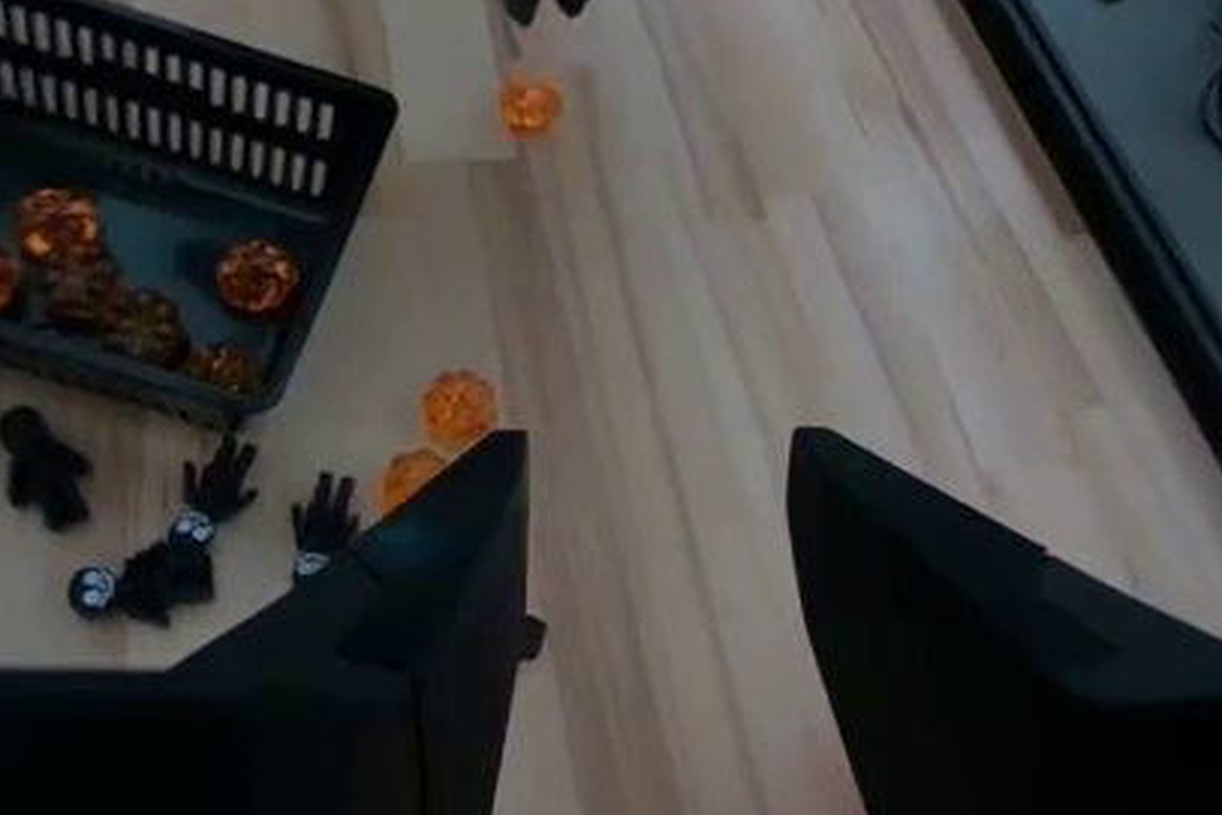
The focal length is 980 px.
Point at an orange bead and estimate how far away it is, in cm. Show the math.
Position in the image: (462, 398)
Endpoints: (424, 425), (491, 391)
Size in pixels = √((491 - 424)² + (425 - 391)²) = 75 px
Real size ≈ 2.4 cm
Distance = focal length × real size / size in pixels = 980 × 2.4 / 75 = 31.4 cm
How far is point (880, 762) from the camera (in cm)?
8.1
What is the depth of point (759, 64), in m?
0.429
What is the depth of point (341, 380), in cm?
30.0
